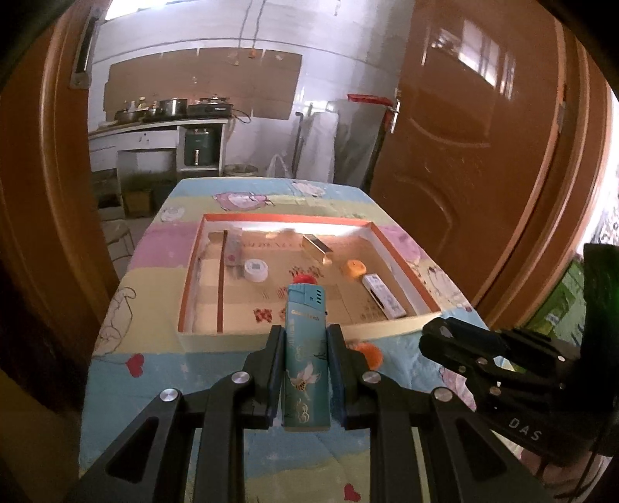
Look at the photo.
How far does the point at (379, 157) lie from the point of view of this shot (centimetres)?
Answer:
Approximately 115.4 cm.
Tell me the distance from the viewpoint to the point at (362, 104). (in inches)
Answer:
Around 55.1 in.
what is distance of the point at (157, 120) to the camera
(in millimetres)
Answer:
That's 1140 mm.
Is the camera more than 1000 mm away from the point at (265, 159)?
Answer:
yep
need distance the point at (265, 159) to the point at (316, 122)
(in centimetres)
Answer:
I'd say 80.0 cm.
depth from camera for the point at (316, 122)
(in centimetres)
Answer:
The camera is 126.3 cm from the point at (316, 122).
